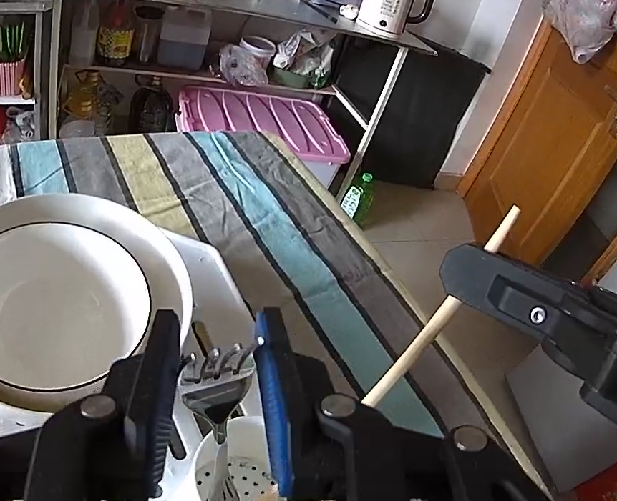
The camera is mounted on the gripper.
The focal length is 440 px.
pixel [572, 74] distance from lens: 55.7 in
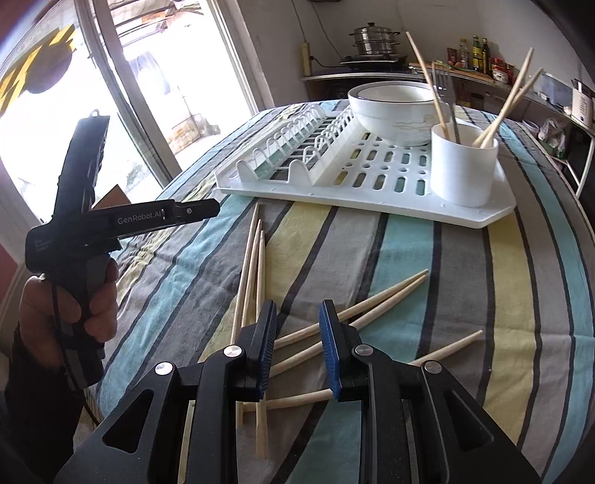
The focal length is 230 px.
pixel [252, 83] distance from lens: 38.9 in
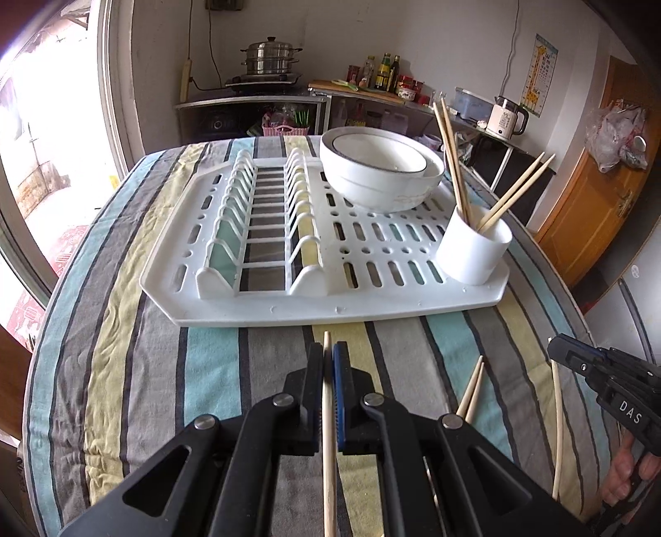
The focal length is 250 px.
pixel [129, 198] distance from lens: 11.8 in
